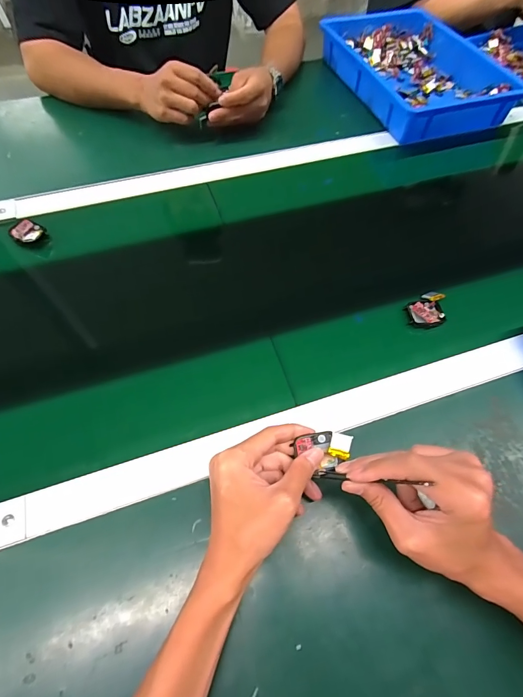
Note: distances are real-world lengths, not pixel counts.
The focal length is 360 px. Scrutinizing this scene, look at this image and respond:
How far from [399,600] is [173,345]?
837 mm

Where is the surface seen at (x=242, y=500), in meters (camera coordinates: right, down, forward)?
(-0.014, 0.121, 0.280)

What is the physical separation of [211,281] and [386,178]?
53.1 centimetres

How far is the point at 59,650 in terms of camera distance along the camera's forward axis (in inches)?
11.34

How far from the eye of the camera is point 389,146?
0.639 meters

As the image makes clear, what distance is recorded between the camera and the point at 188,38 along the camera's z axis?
76.7 cm

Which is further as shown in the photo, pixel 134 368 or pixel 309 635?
pixel 134 368

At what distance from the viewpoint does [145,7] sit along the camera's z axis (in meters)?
0.708

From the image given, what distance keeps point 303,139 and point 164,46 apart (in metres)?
0.374

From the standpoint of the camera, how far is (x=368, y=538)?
0.326 meters

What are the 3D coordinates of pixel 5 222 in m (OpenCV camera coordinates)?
(-0.378, -0.186, 0.550)

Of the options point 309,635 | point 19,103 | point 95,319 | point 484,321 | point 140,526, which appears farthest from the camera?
point 95,319

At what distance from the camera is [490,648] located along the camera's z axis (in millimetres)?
281

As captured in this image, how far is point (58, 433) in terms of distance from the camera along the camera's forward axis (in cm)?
39.2

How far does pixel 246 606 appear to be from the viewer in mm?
305

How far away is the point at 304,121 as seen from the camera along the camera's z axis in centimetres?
70.1

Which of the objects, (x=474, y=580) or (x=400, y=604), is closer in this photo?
(x=474, y=580)

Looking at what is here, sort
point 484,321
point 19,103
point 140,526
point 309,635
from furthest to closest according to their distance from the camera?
point 19,103 → point 484,321 → point 140,526 → point 309,635

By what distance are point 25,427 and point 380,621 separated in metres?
0.393

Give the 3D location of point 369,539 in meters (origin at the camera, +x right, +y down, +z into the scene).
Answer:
(0.100, 0.178, 0.325)

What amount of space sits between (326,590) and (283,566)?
1.67 inches

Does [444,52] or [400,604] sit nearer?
[400,604]

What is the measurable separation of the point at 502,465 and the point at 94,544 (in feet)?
1.346
